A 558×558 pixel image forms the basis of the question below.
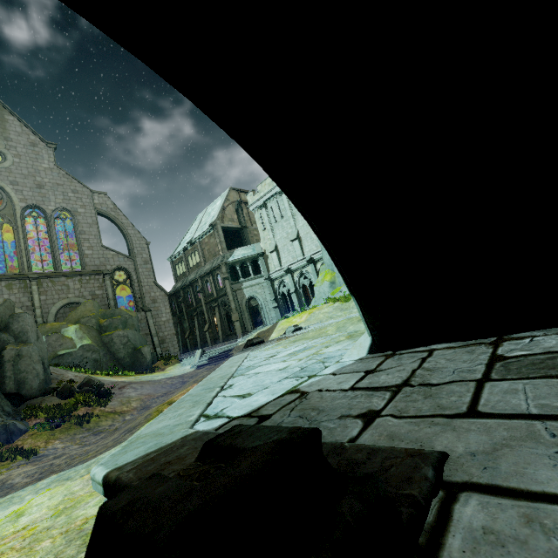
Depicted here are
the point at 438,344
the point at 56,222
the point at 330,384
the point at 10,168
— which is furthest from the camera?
the point at 56,222

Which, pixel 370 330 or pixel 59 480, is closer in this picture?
pixel 370 330

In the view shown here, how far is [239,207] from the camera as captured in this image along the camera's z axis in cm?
3897

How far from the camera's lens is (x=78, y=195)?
97.0 feet

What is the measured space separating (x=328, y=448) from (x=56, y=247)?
33.4 metres

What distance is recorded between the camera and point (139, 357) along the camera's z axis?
24.5 m

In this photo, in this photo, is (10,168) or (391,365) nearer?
(391,365)

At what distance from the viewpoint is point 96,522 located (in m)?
0.75

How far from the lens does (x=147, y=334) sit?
29.4m

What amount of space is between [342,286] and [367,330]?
20.3m

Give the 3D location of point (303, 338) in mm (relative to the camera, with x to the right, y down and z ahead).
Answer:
(838, 2014, 9406)

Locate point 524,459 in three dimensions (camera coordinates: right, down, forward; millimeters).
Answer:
(893, 658, 1015)

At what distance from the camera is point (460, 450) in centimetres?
119

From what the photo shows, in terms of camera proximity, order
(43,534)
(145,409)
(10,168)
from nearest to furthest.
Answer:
(43,534), (145,409), (10,168)

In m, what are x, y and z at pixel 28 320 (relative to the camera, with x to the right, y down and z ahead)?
(-14.09, 2.33, 15.68)

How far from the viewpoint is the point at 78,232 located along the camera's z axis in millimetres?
28375

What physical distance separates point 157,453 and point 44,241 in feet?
149

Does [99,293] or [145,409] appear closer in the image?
[145,409]

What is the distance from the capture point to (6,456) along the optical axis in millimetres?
8977

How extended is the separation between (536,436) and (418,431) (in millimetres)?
468

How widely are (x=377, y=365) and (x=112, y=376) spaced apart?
22.7 meters

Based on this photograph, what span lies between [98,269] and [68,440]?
21.5m

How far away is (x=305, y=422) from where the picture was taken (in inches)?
80.0
